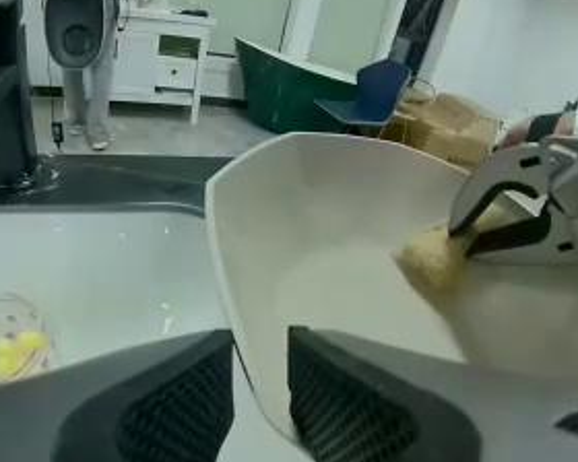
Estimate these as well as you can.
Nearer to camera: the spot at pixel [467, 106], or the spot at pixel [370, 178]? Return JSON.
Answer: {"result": "spot at pixel [370, 178]"}
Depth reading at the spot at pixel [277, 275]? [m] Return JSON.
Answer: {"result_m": 0.25}
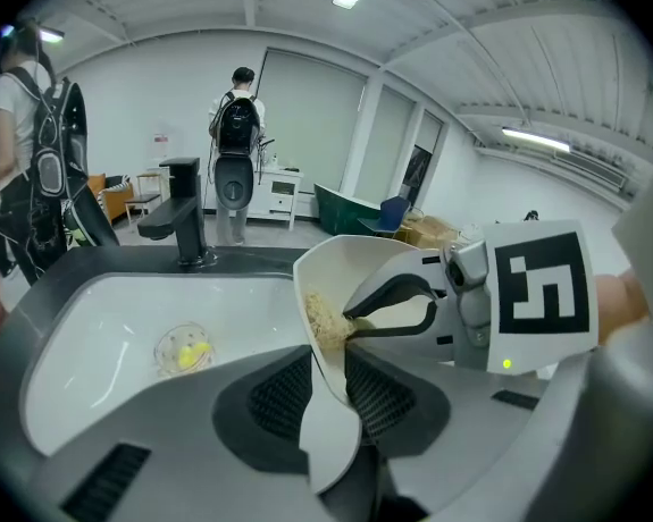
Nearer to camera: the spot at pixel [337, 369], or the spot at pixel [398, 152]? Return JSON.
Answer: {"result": "spot at pixel [337, 369]"}
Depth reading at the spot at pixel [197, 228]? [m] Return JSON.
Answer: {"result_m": 0.24}
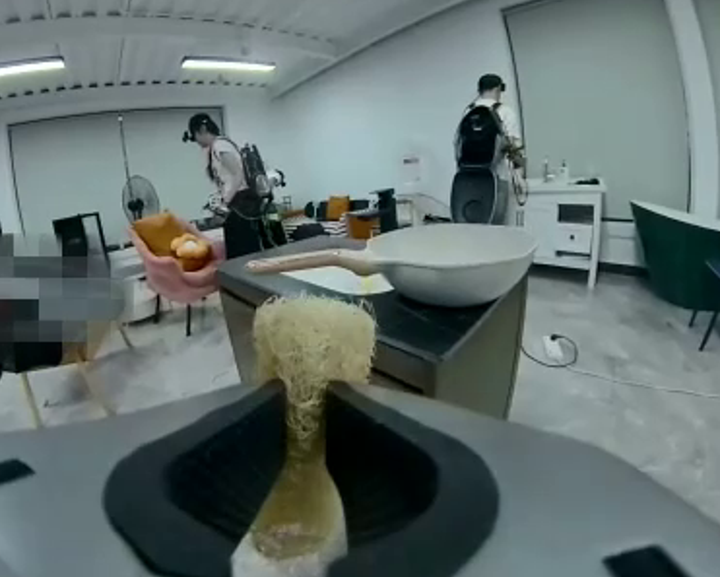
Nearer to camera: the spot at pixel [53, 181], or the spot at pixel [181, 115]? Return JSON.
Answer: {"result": "spot at pixel [53, 181]"}
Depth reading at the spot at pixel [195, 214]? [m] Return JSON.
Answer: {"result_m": 4.38}
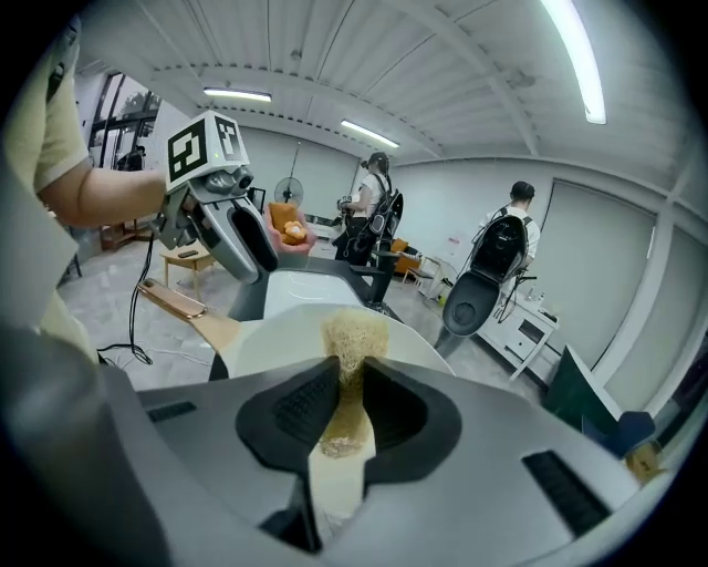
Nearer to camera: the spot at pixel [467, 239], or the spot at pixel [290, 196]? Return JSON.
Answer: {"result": "spot at pixel [467, 239]"}
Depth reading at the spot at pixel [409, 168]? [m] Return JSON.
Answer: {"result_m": 3.92}
